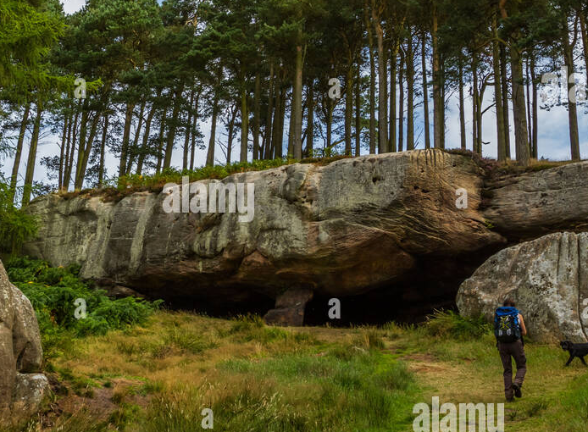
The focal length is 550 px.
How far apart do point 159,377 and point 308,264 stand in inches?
432

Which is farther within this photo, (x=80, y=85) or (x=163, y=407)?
(x=80, y=85)

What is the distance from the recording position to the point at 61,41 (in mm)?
32260

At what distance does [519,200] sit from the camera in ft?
70.7

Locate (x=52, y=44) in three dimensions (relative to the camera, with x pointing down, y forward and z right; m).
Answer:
(-6.42, 19.47, -9.04)

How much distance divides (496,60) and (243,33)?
517 inches

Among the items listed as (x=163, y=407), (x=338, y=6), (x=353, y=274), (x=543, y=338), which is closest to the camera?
(x=163, y=407)

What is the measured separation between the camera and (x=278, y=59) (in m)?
32.4

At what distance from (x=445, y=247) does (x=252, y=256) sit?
7.35m

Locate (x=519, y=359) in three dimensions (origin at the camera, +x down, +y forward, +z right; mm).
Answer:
(2584, 10413, 3944)

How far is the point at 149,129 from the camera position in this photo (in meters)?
35.0

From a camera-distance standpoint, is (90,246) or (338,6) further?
(338,6)

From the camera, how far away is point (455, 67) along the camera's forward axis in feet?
117

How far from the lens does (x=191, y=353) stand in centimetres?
1521

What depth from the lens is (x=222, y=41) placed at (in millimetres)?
31786

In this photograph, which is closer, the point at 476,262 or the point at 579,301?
the point at 579,301

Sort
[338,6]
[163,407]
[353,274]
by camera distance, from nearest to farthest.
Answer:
[163,407] → [353,274] → [338,6]

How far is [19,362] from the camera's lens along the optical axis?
28.3 ft

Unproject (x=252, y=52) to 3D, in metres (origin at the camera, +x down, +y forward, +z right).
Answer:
(-9.17, 31.17, -2.47)

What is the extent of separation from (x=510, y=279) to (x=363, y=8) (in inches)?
696

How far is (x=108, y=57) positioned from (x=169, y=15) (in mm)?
11287

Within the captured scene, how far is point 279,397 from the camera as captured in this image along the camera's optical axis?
8743 mm

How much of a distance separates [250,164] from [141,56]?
38.6ft
